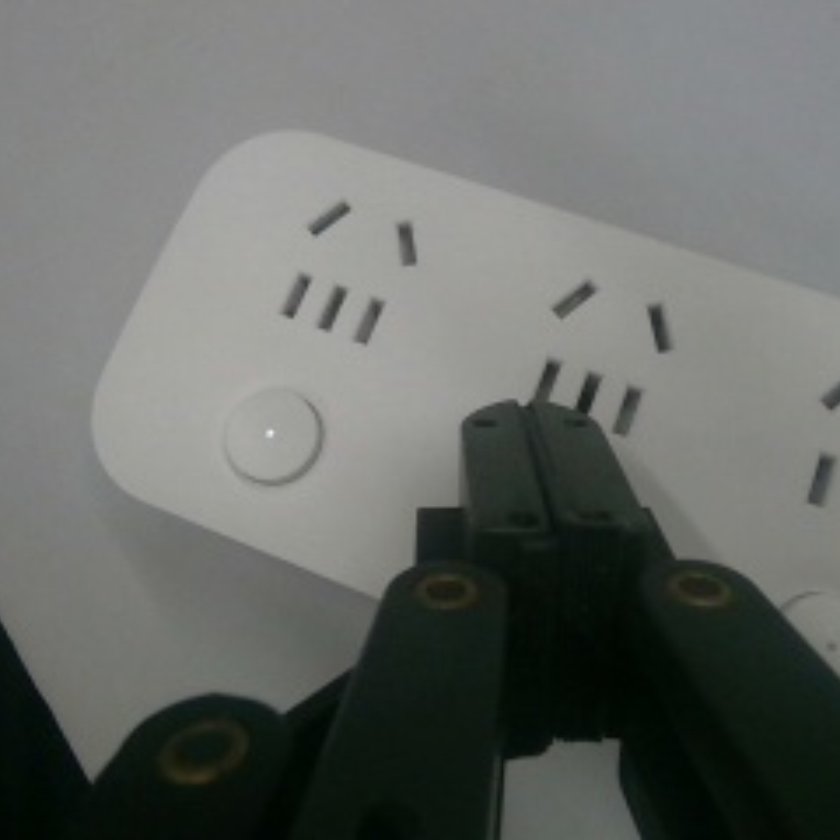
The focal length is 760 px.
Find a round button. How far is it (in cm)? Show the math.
Position in the image: (274, 425)
Edge pixels: (225, 437), (320, 437)
Apparent span = 320 - 225 = 95 px
Actual span ≈ 1.5 cm
Distance = focal length * actual span / apparent span = 760 * 1.5 / 95 = 12.0 cm
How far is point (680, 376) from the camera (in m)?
0.115
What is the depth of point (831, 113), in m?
0.159
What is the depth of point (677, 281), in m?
0.119
